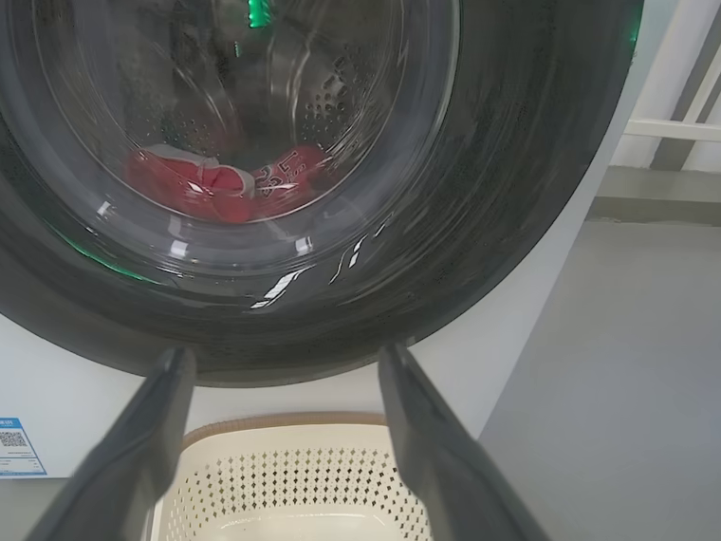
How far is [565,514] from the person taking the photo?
616mm

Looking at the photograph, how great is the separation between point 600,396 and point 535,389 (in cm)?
11.9

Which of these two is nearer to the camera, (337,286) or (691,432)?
(337,286)

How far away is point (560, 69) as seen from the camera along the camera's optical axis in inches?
12.62

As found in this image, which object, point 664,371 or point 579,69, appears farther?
point 664,371

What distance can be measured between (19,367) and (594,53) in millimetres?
506

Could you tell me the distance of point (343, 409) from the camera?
48.3 cm

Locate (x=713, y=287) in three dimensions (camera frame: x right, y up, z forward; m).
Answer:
(0.872, -0.046, 1.279)

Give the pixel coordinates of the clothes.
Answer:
[210, 185]

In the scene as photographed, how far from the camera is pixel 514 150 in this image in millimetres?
352

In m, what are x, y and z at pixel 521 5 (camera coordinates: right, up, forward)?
(0.097, 0.162, 0.315)

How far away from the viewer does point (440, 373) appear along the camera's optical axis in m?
0.463

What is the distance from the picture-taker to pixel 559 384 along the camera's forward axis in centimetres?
83.6

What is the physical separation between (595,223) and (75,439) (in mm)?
1392

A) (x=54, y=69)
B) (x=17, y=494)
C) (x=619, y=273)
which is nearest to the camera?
(x=54, y=69)

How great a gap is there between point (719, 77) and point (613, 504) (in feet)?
4.123

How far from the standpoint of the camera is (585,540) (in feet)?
1.939

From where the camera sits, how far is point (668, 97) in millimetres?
1418
